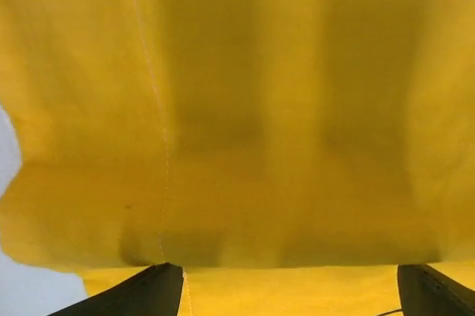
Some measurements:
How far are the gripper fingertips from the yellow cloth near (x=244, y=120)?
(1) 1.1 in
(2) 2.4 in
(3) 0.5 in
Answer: (2) 2.4 in
